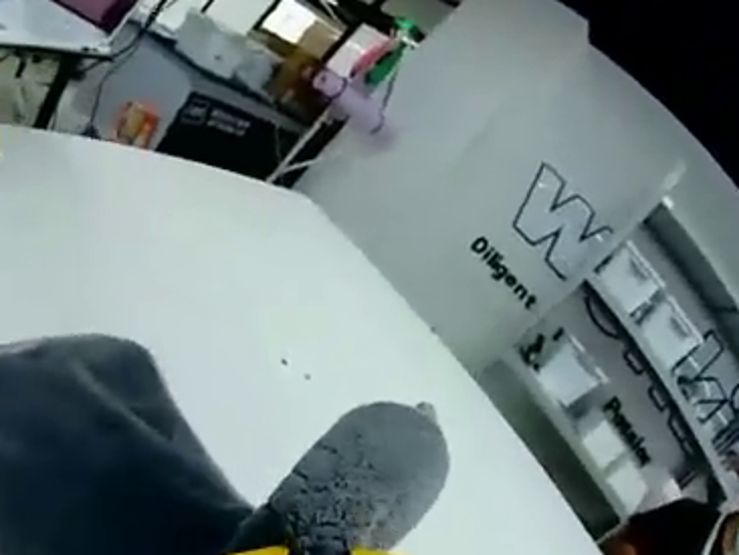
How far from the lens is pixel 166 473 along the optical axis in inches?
8.57

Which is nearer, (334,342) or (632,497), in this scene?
(334,342)

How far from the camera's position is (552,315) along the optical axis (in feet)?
8.043

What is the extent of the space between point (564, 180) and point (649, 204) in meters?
0.800

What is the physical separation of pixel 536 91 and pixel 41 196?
9.062 ft

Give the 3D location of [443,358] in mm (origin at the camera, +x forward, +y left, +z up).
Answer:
(925, -165, -174)

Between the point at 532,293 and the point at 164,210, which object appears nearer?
the point at 164,210

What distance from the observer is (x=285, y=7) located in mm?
3819

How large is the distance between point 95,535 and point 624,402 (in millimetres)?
2803

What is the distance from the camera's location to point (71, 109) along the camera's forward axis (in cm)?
210.7

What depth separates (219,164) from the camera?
7.916 ft

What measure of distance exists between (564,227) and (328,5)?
3.098 meters

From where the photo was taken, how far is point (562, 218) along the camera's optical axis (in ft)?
8.070

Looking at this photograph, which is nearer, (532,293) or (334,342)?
(334,342)

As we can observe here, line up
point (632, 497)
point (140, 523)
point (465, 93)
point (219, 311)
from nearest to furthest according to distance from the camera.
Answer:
point (140, 523)
point (219, 311)
point (632, 497)
point (465, 93)

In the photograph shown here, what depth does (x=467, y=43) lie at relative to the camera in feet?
8.200

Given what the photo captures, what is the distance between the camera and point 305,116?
270.1 cm

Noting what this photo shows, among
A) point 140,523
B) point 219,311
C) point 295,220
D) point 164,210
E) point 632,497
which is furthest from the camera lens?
point 632,497

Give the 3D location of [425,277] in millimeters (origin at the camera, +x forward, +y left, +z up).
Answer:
(2741, -358, 5)

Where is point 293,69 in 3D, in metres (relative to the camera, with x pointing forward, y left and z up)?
(2.546, 0.440, 1.387)

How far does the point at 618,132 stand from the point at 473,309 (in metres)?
1.552

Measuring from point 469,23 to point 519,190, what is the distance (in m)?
1.202

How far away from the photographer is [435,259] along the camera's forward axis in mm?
2714
